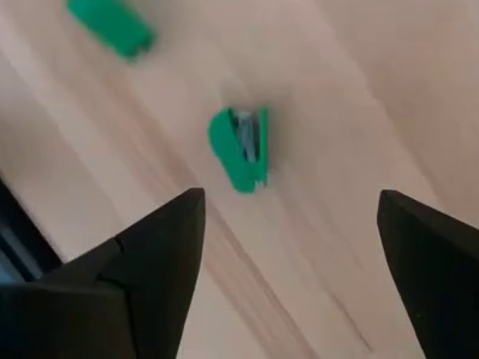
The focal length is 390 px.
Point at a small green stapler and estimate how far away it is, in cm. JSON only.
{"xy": [240, 148], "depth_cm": 17.4}
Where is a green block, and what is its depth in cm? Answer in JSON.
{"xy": [111, 15], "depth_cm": 16.6}
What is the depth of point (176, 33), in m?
0.18
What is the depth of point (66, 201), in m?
0.21
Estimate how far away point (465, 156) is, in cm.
17.8
